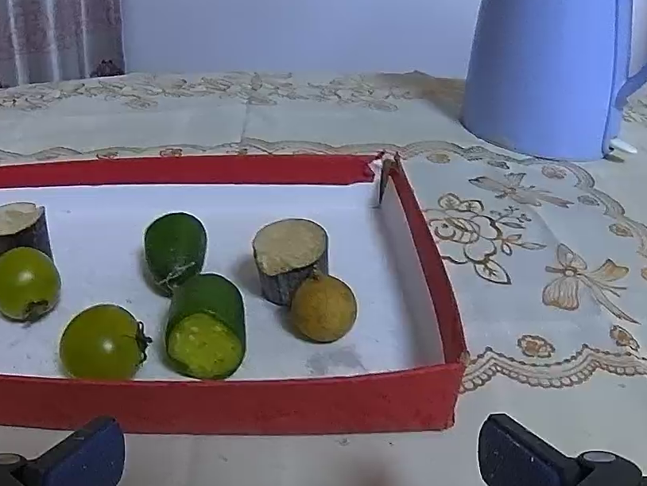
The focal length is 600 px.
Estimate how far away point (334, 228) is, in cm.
34.7
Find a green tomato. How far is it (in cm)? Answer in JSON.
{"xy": [102, 341], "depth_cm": 22.1}
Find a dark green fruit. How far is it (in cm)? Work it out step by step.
Pixel: (177, 237)
Edges: (145, 253), (205, 253)
Size in the image = 205 - 145 = 60 px
True size ~ 3.0 cm
Distance = focal length * true size / size in the image = 600 * 3.0 / 60 = 30.0 cm
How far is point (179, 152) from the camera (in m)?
0.45
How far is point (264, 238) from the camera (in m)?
0.28
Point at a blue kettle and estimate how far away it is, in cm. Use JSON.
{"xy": [552, 83], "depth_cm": 45.2}
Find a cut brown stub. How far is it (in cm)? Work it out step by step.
Pixel: (292, 248)
Edges: (257, 268), (327, 254)
Size in the image = sqrt((327 - 257)**2 + (268 - 254)**2) = 71 px
True size ~ 3.3 cm
Distance = focal length * true size / size in the image = 600 * 3.3 / 71 = 27.9 cm
